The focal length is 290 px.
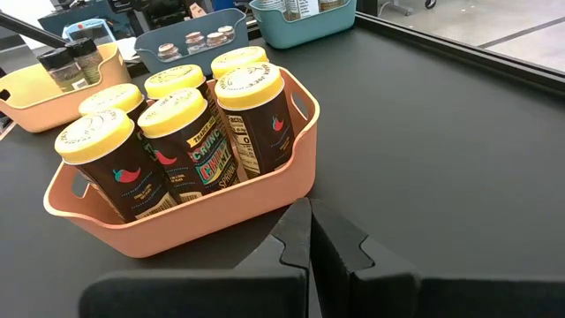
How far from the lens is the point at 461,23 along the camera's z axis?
2779 mm

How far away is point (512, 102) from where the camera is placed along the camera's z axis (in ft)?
0.98

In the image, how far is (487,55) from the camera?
0.36m

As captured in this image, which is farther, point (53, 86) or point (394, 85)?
point (53, 86)

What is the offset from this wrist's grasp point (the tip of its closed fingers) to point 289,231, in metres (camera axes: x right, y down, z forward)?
(-0.009, 0.000, -0.034)

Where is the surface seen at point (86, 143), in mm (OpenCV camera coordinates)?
(-124, -11, 178)

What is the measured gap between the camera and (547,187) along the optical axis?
212mm

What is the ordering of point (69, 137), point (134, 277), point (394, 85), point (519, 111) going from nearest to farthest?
point (134, 277), point (69, 137), point (519, 111), point (394, 85)

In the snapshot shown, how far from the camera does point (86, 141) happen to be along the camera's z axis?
7.09 inches

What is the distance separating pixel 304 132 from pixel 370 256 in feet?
0.45

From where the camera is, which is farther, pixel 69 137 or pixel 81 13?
pixel 81 13

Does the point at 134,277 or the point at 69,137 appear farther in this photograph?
the point at 69,137

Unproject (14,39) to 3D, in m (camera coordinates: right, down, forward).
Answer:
(-4.245, -1.907, 4.477)

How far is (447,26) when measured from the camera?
281.2 centimetres

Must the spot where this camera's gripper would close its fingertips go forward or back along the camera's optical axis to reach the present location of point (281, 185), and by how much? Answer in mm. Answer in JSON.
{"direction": "forward", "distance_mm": 111}

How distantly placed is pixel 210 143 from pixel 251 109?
0.04 m

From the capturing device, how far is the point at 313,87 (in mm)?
417

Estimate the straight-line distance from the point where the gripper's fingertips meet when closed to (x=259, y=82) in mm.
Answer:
110

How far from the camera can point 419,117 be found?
312 mm

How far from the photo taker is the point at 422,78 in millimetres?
377

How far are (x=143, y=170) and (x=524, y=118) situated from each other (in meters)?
0.35

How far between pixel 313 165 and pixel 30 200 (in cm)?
34.4

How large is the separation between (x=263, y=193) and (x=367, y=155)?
0.12 m

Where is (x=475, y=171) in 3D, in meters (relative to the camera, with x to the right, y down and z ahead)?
(0.161, 0.010, 0.238)

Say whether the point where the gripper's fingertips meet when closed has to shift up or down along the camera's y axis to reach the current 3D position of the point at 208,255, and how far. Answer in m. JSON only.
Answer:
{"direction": "down", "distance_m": 0.057}

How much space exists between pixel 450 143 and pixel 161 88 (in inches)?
10.33

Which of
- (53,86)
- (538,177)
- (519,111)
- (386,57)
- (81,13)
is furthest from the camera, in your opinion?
(81,13)
